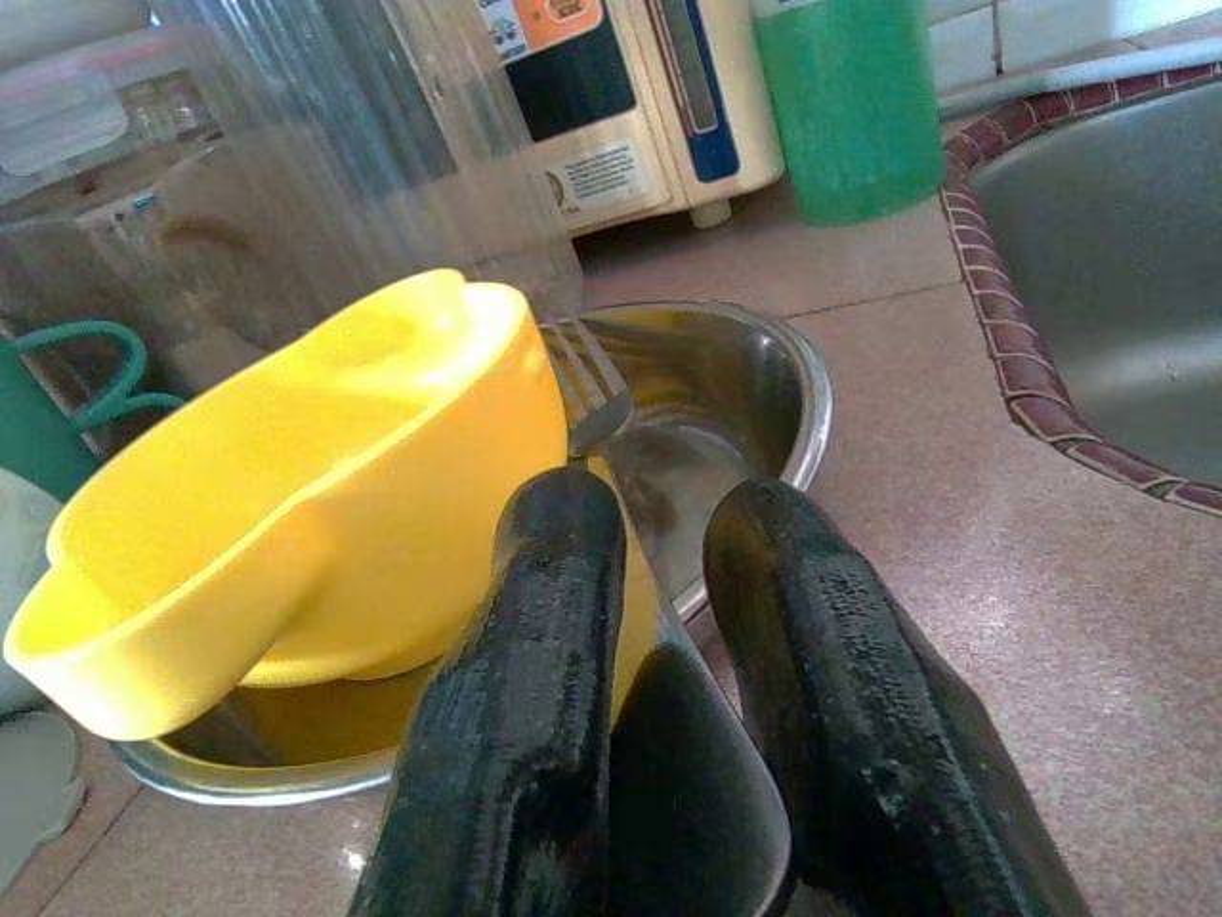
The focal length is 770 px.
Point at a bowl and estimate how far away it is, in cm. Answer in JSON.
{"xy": [289, 518], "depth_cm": 11.6}
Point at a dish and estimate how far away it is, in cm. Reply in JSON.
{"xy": [764, 409], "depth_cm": 17.7}
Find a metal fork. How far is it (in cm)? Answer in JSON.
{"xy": [596, 392], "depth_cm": 20.2}
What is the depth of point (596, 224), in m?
0.346
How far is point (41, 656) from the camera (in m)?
0.110
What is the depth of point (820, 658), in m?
0.065
